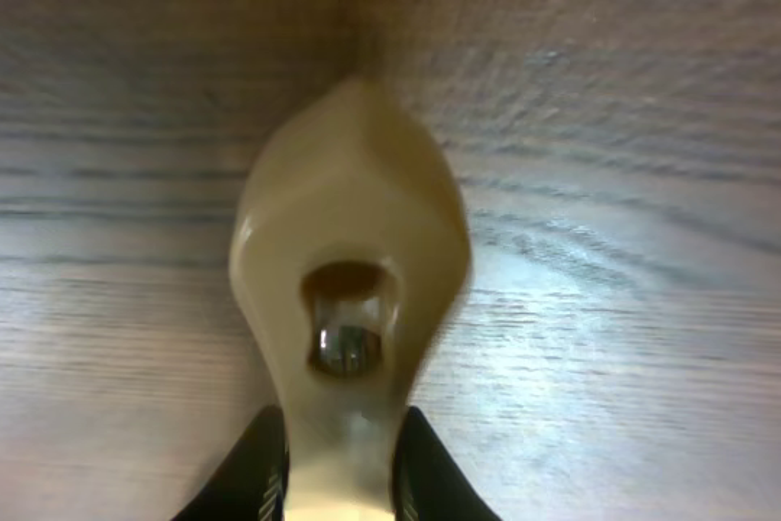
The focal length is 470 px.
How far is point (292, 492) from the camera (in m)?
0.085
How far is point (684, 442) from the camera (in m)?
0.110
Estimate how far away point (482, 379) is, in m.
0.105
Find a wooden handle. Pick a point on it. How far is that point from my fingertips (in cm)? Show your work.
Where the fingertips would meet: pixel (333, 431), depth ~ 9.5 cm
Wooden handle: pixel (349, 259), depth ~ 7.0 cm
Ahead = object depth - fingertip depth = 7.0 - 9.5 = -2.5 cm
Right of the fingertips ~ 0.2 cm
Down from the fingertips ~ -3.5 cm
Distance = sqrt(ahead**2 + right**2 + down**2) = sqrt((-2.5)**2 + 0.2**2 + (-3.5)**2) = 4.3 cm
